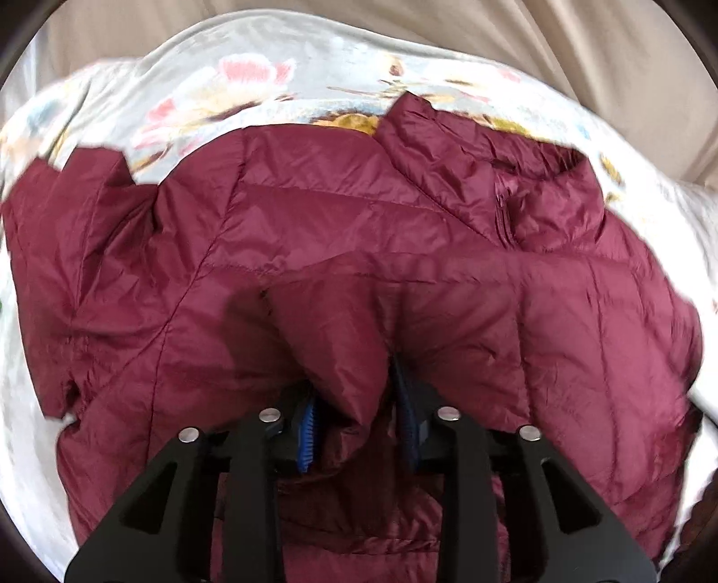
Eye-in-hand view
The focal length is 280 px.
Pixel 540,227 appears at a camera distance of 6.3 inches.
Pixel 420,304 appears at a camera distance of 5.2 inches.
Pixel 474,197 appears at a camera distance of 6.4 inches.
Pixel 471,115 appears at a camera distance of 8.1 inches.
Pixel 471,222 appears at a camera distance of 6.3 inches.
Pixel 353,61 appears at a camera distance of 10.5 inches.
